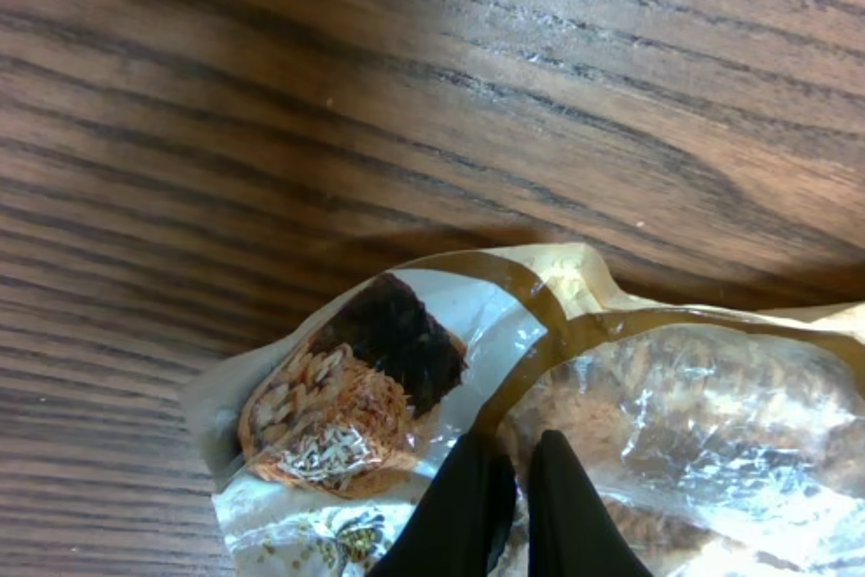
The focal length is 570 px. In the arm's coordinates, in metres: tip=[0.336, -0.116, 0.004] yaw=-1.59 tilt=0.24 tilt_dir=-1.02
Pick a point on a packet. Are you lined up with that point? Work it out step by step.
Packet: at (815, 439)
Where the gripper would land: (491, 464)
Error right in the picture ≈ 0.061 m
Error up in the picture ≈ -0.002 m
Picture right, in the arm's axes = (cos(yaw), sin(yaw)) = (cos(-1.59), sin(-1.59)) = (-0.019, -1.000)
Picture up, in the arm's axes = (-sin(yaw), cos(yaw)) = (1.000, -0.019)
Move = error right · picture right + error up · picture up = 0.061 · (-0.019, -1.000) + (-0.002) · (1.000, -0.019) = (-0.003, -0.061) m
Target = tip + move = (0.336, -0.116) + (-0.003, -0.061) = (0.333, -0.177) m
Distance to move = √((-0.003)² + (-0.061)²) = 0.061 m
Lined up (within 0.02 m)? 0.061 ≥ 0.02, so no
